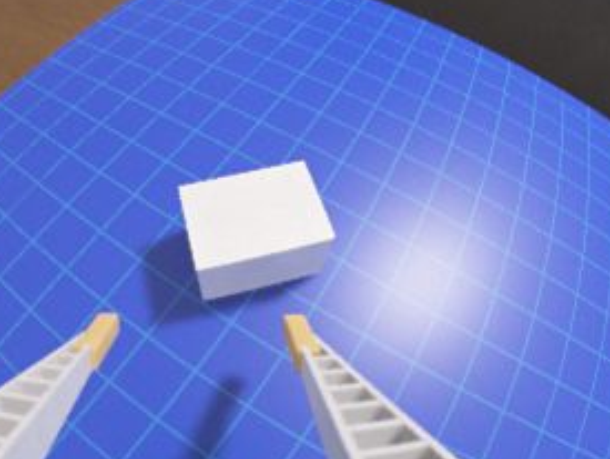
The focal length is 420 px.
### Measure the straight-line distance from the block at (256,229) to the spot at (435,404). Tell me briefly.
Estimated: 0.126 m.

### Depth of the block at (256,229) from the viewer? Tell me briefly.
Maybe 0.185 m.

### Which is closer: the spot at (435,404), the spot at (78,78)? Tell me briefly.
Pretty sure it's the spot at (435,404).

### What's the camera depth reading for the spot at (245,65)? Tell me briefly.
0.294 m from the camera.

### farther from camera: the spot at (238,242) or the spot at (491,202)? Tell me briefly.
The spot at (491,202) is deeper.

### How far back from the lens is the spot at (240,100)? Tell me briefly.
About 0.276 m.

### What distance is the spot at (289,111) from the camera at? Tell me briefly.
About 0.276 m.

